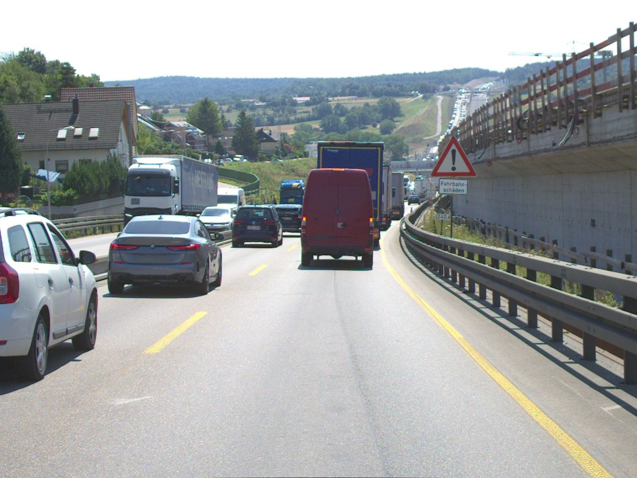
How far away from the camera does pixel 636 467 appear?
821 centimetres

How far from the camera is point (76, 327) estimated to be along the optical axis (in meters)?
13.5

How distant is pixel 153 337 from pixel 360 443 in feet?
25.7

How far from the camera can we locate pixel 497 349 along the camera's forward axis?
599 inches

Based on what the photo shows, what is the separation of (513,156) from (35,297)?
40.1 meters

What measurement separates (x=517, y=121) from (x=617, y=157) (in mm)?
15295

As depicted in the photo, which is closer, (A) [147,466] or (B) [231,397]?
(A) [147,466]

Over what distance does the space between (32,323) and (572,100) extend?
2573 centimetres

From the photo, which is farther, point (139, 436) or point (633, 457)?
point (139, 436)

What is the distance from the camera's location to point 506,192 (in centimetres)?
6458

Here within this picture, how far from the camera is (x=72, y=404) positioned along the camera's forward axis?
10771mm

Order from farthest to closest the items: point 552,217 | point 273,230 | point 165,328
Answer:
point 273,230
point 552,217
point 165,328

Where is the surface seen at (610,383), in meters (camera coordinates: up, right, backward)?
(-1.30, 2.65, -12.39)

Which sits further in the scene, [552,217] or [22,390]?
[552,217]

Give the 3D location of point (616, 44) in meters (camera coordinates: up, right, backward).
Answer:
(4.22, 6.48, -29.69)

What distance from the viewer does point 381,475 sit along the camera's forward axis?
7885mm

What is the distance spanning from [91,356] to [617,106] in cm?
1832

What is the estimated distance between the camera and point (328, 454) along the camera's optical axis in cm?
857

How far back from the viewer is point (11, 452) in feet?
28.0

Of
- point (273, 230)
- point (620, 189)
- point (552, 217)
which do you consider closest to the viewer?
point (620, 189)

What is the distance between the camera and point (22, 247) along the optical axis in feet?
39.0

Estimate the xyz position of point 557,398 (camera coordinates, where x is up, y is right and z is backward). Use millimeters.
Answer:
(-1315, 1989, -11370)

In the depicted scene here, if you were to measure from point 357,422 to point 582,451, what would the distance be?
5.76 ft
